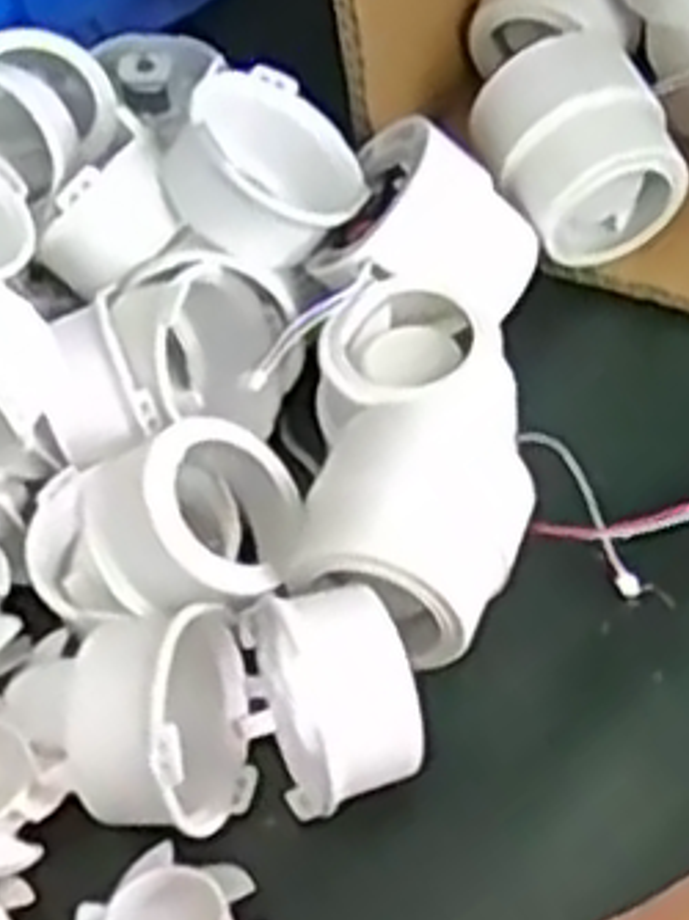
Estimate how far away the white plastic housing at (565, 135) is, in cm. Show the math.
Edges: (515, 53), (648, 242)
Physical size: about 7.1 cm
Apparent size = sqrt((648 - 515)^2 + (242 - 53)^2) = 231 px
Focal length: about 1640 px
Distance = focal length * physical size / apparent size = 1640 * 7.1 / 231 = 50.4 cm
